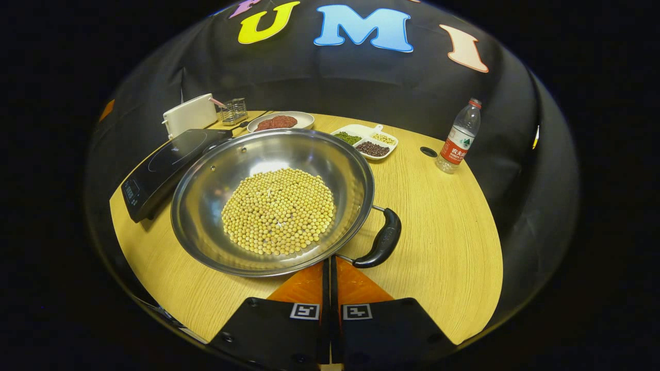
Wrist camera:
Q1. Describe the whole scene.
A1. A wide metal pan holding many round, pale yellow beans sits on a light wooden table, with a black cooktop, a plate of reddish food, a white divided dish and a plastic bottle around it. Behind the table is a dark backdrop with large colourful letters. The tips of a gripper reach in from the bottom of the fisheye view.

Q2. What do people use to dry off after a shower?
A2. A towel

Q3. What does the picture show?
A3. It shows a gripper's view of a table set with a metal pan of pale yellow beans, other ingredients and a bottle.

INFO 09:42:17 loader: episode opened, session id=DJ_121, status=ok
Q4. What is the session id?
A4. The session id is DJ_121.

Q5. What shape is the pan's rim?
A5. Round

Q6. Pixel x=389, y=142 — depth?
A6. 16.2in

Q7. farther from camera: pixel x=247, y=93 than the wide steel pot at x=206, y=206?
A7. yes

